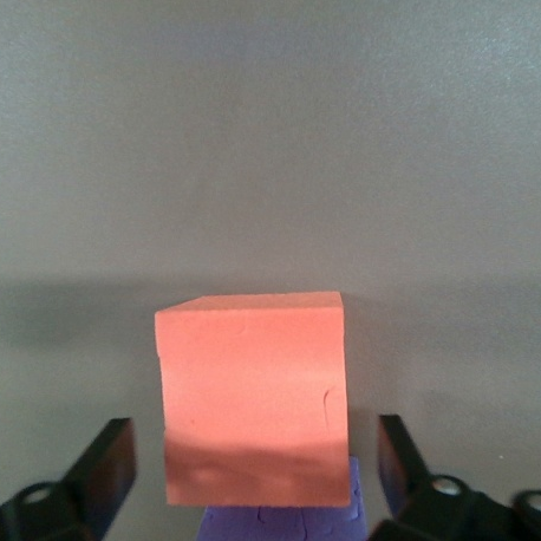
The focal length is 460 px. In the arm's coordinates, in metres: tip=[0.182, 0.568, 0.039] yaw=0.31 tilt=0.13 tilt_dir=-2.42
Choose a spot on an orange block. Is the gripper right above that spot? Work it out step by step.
Orange block: pixel (252, 401)
Going straight down, the gripper lands at: (257, 425)
Offset right in the picture ≈ 0.002 m
Offset up in the picture ≈ 0.020 m
Picture right, in the arm's axes = (cos(yaw), sin(yaw)) = (cos(0.31), sin(0.31)) = (0.952, 0.305)
Picture up, in the arm's axes = (-sin(yaw), cos(yaw)) = (-0.305, 0.952)
Move = offset right × picture right + offset up × picture up = 0.002 × (0.952, 0.305) + 0.020 × (-0.305, 0.952) = (-0.004, 0.020) m
New position = tip + move = (0.182, 0.568) + (-0.004, 0.020) = (0.178, 0.588) m
Length of the move = √((-0.004)² + 0.020²) = 0.02040 m
Lined up (within 0.02 m)? 0.02040 ≥ 0.02, so no
